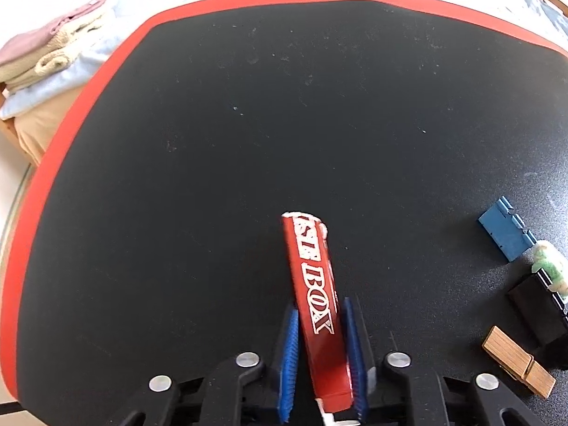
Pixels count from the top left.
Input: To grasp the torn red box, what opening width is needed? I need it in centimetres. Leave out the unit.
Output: 1.5
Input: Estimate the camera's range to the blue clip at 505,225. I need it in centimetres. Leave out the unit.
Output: 13.2
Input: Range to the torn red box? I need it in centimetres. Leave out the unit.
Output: 11.9
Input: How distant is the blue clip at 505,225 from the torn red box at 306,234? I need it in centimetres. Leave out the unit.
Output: 10.6
